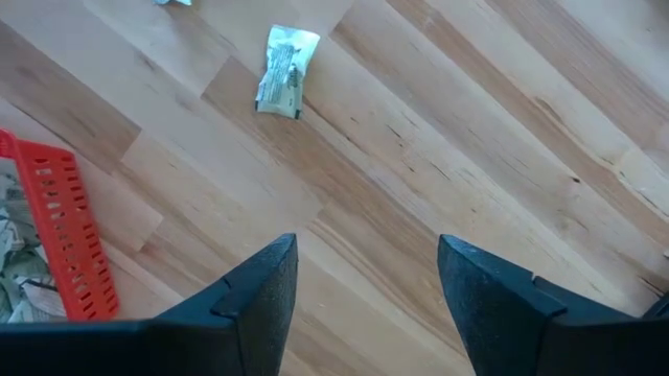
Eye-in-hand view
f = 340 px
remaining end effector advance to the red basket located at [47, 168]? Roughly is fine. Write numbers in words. eleven centimetres
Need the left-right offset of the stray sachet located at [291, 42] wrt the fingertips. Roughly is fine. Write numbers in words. four centimetres to the left
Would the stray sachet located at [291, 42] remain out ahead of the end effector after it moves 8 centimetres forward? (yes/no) yes
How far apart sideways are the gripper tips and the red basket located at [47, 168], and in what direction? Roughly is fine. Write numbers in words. twenty centimetres to the left
